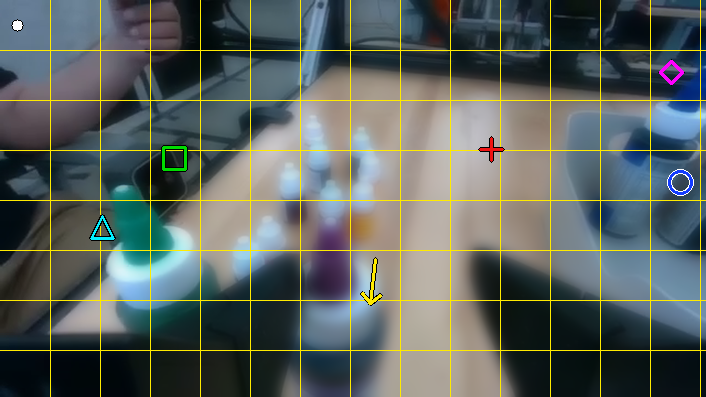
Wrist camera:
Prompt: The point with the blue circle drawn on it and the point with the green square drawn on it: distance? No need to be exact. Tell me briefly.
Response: Best guess: 38 centimeters.

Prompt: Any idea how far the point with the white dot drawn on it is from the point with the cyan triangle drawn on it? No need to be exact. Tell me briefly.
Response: approx 165 centimeters

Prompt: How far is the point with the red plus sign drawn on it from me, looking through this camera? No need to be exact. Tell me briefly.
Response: Estimated at 38 centimeters.

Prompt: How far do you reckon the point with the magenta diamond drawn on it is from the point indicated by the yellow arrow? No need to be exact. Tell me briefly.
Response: About 69 centimeters apart.

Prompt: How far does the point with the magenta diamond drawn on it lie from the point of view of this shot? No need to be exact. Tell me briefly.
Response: Its depth is about 55 centimeters.

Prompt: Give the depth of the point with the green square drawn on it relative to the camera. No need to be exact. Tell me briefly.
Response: The depth is 28 centimeters.

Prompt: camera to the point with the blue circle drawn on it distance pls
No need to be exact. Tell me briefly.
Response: Around 26 centimeters.

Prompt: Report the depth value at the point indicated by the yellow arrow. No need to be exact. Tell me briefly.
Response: It's 11 centimeters away.

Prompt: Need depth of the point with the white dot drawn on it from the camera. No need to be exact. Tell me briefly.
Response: Roughly 156 centimeters from the viewpoint.

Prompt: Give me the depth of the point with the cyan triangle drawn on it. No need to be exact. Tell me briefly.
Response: I'd estimate 59 centimeters.

